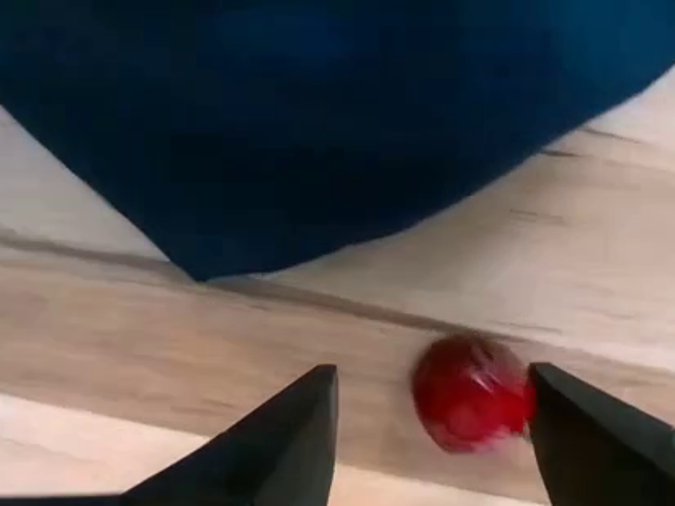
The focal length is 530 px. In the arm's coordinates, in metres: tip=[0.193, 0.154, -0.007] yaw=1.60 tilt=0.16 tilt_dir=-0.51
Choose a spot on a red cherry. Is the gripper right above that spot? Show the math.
Red cherry: pixel (471, 389)
Going straight down, the gripper lands at: (441, 383)
Error right in the image ≈ 0.006 m
Error up in the image ≈ 0.004 m
Image right, in the arm's axes = (cos(yaw), sin(yaw)) = (cos(1.60), sin(1.60)) = (-0.029, 1.000)
Image up, in the arm's axes = (-sin(yaw), cos(yaw)) = (-1.000, -0.029)
Move = error right · image right + error up · image up = 0.006 · (-0.029, 1.000) + 0.004 · (-1.000, -0.029) = (-0.004, 0.006) m
New position = tip + move = (0.193, 0.154) + (-0.004, 0.006) = (0.189, 0.160) m
Distance to move = √((-0.004)² + 0.006²) = 0.007 m
Lined up (within 0.02 m)? 0.007 < 0.02, so yes
